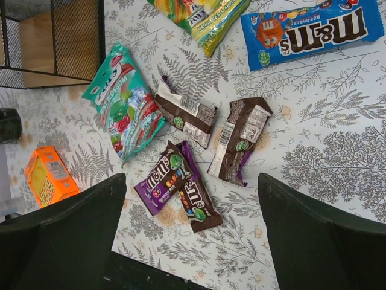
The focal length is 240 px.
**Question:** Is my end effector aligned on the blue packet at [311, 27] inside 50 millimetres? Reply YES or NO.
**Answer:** NO

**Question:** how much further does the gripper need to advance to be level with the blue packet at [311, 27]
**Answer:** ~166 millimetres

